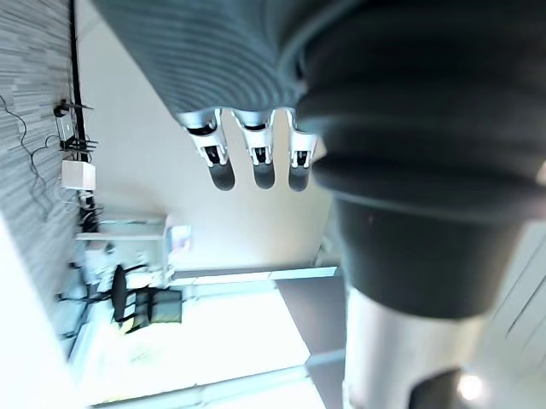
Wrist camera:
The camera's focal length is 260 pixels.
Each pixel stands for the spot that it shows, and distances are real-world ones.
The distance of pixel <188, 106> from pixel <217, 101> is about 1.1 cm.
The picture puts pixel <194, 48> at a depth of 6.8 cm.
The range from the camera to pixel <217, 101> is 8.5 cm.
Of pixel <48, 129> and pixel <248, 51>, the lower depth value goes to pixel <248, 51>.
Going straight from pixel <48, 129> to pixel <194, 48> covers 203.9 cm.
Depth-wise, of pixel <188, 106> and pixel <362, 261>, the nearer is pixel <362, 261>.
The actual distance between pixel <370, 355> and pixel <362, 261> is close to 2.6 cm.
